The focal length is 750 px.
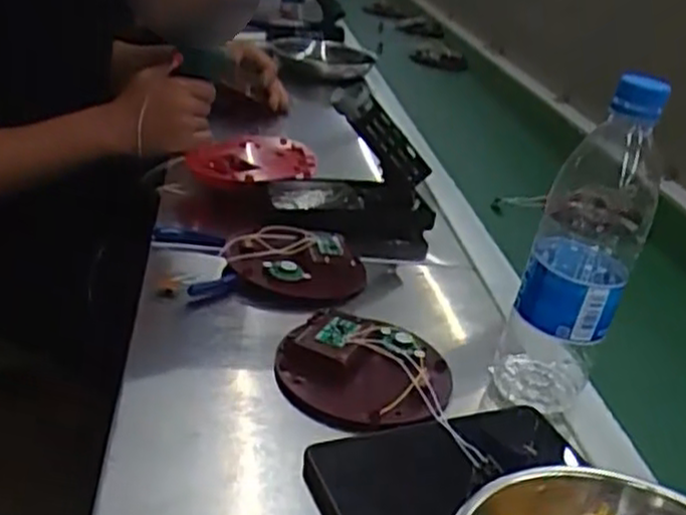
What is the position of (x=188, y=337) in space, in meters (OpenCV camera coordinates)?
(-0.115, 0.059, 0.555)

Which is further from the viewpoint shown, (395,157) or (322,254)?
(395,157)

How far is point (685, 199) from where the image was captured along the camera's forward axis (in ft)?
1.991

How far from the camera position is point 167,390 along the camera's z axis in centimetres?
49.7

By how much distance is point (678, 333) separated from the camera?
67.9 cm

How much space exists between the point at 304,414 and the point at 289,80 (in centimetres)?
97.6

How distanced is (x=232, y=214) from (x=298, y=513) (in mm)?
397

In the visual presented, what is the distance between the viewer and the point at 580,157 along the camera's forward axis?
1.541ft

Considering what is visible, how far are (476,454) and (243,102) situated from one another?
71.6 centimetres

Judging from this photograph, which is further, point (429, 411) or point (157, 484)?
point (429, 411)

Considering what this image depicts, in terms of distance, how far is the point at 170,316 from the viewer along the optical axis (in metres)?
0.581

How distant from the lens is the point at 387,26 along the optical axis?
175.5 cm

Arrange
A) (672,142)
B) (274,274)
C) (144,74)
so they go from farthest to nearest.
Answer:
(144,74), (274,274), (672,142)

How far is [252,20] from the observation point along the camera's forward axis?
174.4cm

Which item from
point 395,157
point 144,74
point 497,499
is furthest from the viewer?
point 144,74

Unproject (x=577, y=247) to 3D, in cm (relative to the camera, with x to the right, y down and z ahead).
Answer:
(15.7, -0.6, 50.3)

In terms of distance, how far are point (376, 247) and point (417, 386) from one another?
243mm

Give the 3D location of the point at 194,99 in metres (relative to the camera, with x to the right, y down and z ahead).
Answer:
(-0.182, -0.193, 0.913)

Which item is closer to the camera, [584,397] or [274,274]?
[584,397]

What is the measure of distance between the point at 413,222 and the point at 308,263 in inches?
6.61

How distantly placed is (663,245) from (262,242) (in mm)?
341

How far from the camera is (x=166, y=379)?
1.665 feet

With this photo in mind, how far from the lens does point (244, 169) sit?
78.1 cm
